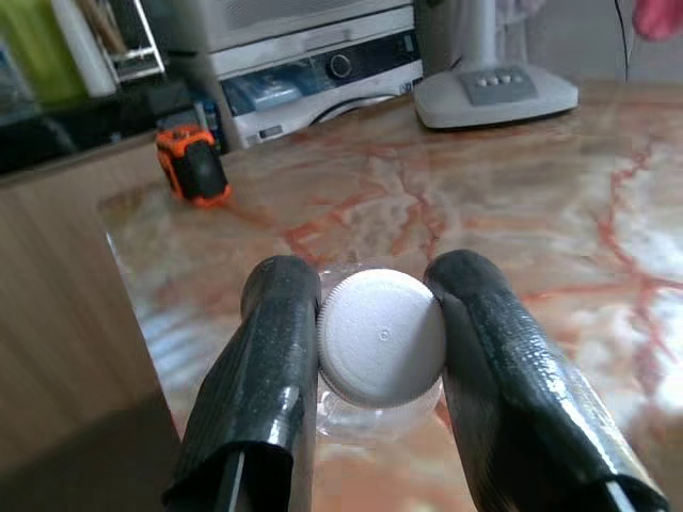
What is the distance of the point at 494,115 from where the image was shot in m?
0.650

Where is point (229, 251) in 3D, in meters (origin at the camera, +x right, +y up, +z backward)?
(-0.126, 0.005, -0.474)

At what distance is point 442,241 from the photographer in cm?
41.7

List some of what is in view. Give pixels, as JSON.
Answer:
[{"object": "clear bottle", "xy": [381, 336]}]

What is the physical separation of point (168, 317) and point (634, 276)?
1.278ft

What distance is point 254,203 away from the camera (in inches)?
22.53

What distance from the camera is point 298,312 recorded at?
0.078 meters

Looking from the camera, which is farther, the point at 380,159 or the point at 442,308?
the point at 380,159

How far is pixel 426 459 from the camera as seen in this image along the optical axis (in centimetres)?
23.7

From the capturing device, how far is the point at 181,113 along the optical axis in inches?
38.61

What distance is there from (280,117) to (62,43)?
0.469 metres

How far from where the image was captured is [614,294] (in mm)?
319

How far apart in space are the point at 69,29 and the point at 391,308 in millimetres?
1071

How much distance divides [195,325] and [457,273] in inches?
12.76

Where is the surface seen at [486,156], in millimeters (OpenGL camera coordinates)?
(189, 134, -579)

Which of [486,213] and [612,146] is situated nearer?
[486,213]

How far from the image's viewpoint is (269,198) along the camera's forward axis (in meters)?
0.574

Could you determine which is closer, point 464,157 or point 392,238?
point 392,238
